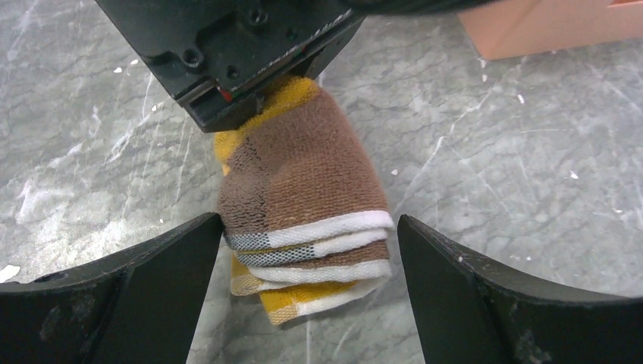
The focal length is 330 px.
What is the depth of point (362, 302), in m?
0.17
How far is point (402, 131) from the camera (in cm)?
21.6
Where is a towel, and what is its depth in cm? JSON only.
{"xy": [304, 208], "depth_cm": 12.0}
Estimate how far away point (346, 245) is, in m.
0.12
